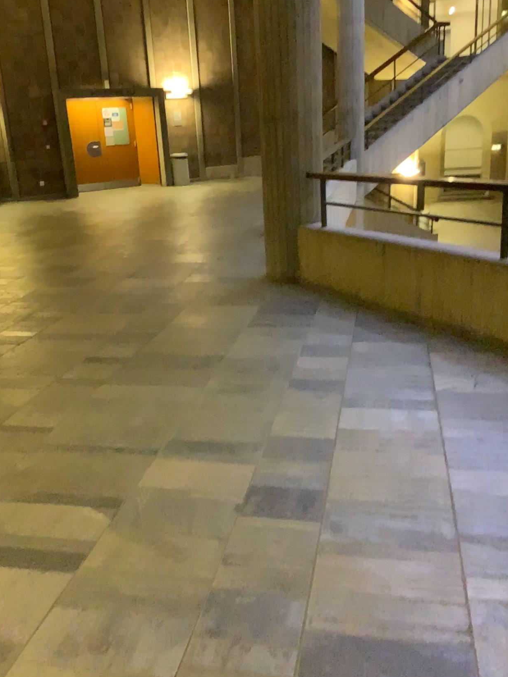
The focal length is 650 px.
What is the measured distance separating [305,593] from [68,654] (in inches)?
27.3

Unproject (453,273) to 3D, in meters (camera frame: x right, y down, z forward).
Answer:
(1.25, -0.41, 4.14)

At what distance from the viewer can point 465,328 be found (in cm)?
412

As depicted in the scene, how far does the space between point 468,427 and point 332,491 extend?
821 millimetres

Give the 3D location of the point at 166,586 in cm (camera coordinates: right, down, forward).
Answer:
(-27, 77, 205)

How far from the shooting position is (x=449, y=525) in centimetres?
227

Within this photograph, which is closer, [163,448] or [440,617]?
[440,617]

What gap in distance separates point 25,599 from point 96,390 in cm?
166

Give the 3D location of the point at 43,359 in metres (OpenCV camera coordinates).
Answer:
(-1.32, 0.13, 4.09)

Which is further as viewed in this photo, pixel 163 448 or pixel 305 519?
pixel 163 448

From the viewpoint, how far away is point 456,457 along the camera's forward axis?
2.70 m

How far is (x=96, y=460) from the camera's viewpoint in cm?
285

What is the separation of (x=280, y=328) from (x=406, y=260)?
0.98 metres

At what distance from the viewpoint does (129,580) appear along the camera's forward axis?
208cm

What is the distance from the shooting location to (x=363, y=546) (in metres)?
2.18

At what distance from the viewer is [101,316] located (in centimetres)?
488

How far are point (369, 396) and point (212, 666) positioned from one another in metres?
1.85

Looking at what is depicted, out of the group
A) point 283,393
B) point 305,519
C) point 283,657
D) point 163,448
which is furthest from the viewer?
point 283,393

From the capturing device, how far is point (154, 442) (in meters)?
2.99

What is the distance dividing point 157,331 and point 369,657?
3052mm

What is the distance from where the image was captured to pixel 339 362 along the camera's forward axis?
3829 millimetres

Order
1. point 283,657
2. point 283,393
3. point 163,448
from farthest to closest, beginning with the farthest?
point 283,393 → point 163,448 → point 283,657
